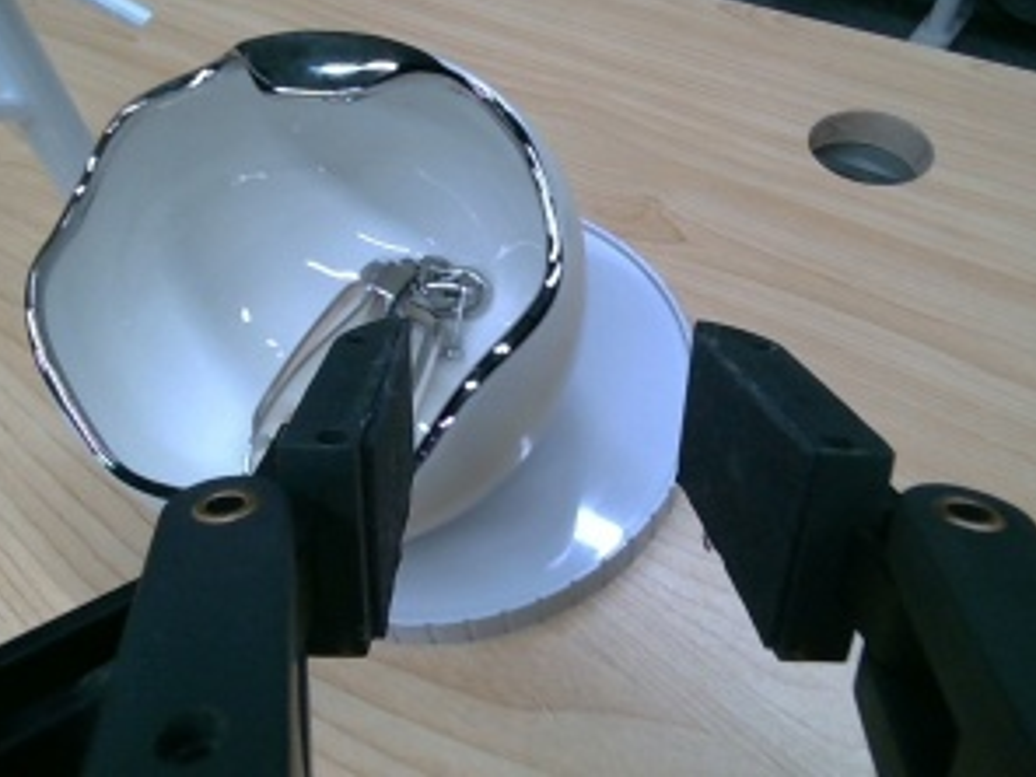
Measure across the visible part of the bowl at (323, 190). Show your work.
Real size ≈ 13.6 cm
Opposite edges: (53, 234), (583, 314)
Size in pixels = √((583 − 53)² + (314 − 234)²) = 536 px
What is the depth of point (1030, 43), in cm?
149.4
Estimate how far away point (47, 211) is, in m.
0.336
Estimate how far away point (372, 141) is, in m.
0.223
